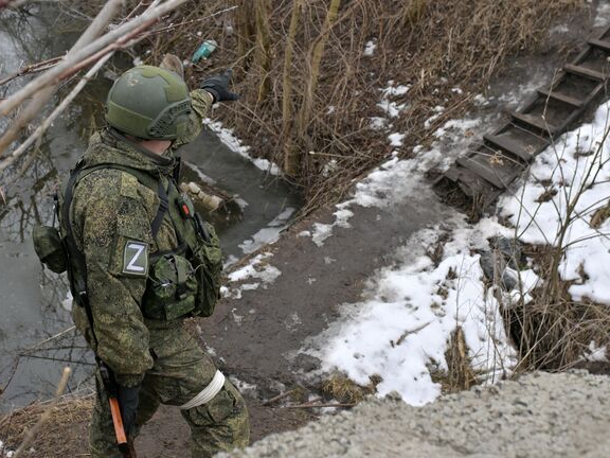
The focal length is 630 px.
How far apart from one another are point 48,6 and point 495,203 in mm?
9776

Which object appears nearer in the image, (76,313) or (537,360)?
(76,313)

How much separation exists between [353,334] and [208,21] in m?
6.39

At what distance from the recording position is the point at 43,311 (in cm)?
572

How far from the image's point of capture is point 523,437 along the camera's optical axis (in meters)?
1.98

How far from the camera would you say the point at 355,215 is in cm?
595

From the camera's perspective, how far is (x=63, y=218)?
2.59 metres

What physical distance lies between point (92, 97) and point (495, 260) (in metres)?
6.72

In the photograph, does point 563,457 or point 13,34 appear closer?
point 563,457

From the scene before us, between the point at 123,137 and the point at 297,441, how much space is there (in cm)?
144

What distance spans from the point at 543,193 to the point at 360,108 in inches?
104

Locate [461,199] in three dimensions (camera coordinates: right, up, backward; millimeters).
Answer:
(1471, 275, -6021)

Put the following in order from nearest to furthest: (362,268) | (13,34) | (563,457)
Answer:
(563,457) → (362,268) → (13,34)

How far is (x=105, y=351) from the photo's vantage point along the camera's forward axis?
2.53 metres

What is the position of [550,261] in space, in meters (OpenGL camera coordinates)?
(1.92, -0.25, -5.04)

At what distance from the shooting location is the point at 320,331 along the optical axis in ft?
15.6

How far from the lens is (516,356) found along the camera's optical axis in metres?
4.56

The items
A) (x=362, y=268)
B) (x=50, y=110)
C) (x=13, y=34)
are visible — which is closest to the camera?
(x=362, y=268)

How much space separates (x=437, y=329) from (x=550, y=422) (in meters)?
2.67

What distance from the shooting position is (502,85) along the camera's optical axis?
23.1 ft

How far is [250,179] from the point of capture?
7717 mm

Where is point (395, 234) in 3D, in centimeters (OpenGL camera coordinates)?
(81, -5, -572)

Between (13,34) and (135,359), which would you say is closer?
(135,359)
